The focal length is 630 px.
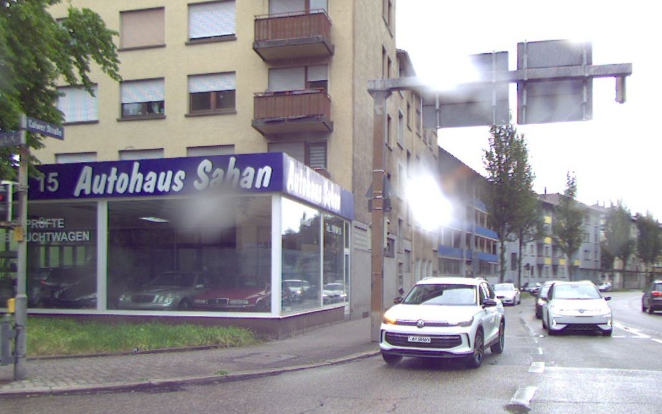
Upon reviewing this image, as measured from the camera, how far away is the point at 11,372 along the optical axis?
876cm

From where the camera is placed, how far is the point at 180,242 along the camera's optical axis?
84.1 feet

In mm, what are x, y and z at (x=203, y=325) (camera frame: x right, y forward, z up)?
(-2769, 13569, -2473)

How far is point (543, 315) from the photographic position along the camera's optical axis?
1933 cm

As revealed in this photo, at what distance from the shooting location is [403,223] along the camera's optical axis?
36212 millimetres

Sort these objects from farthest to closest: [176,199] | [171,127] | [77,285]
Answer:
[171,127]
[176,199]
[77,285]

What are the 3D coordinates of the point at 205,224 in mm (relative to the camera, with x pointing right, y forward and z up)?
(-5561, 28087, -750)

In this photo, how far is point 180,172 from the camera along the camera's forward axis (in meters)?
16.2

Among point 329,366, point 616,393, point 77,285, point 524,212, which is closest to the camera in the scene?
point 616,393

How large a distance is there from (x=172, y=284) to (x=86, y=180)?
11.3ft

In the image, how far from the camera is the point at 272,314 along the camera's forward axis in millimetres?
15340

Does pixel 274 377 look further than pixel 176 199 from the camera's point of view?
No

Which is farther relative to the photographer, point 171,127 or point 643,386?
point 171,127

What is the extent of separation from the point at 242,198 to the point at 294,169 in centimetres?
248

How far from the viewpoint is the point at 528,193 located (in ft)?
199

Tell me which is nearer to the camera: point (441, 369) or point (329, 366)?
point (329, 366)

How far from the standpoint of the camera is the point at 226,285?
1672 cm

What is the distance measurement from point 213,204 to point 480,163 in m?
39.6

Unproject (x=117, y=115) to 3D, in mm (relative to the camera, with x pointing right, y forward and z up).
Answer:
(-8713, 26202, 3534)

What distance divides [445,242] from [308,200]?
3894 cm

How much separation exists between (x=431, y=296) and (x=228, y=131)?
1440 cm

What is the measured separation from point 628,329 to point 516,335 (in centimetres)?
412

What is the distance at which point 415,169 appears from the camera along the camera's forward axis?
41.6 m
